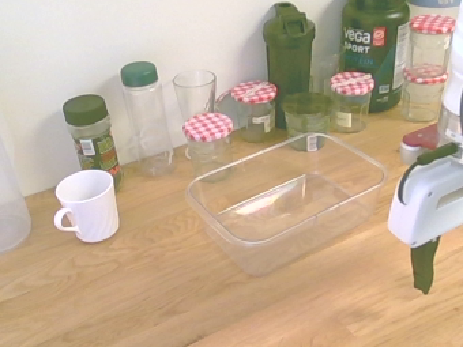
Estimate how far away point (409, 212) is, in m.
0.509
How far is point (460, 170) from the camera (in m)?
0.507
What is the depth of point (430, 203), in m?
0.507
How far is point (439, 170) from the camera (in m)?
0.505
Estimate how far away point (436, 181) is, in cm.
49.6
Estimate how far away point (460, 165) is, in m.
0.511
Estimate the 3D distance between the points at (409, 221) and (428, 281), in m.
0.115
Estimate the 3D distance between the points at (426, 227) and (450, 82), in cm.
13.9
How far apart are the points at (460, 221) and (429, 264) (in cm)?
5.9
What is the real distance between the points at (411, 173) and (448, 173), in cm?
3.7
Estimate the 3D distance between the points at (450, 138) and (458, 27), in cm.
10.0
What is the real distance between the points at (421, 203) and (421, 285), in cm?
14.8
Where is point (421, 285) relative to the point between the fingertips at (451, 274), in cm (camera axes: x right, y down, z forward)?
-4.2, 0.9, -2.2
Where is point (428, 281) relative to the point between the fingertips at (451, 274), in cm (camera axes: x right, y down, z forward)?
-4.1, 0.2, -4.0
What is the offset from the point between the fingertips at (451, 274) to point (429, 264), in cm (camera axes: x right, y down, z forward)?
-4.5, -1.8, -5.7
